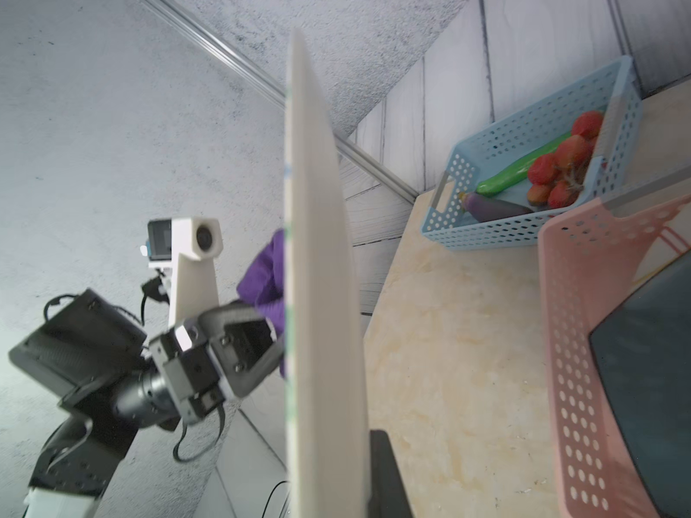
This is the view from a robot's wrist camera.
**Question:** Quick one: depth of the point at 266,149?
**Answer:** Depth: 27.3 inches.

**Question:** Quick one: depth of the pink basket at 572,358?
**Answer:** Depth: 11.7 inches.

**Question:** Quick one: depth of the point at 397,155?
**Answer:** Depth: 29.4 inches.

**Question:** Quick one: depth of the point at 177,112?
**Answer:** Depth: 24.0 inches.

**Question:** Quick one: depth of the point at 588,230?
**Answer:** Depth: 13.0 inches.

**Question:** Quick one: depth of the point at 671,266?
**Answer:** Depth: 10.3 inches.

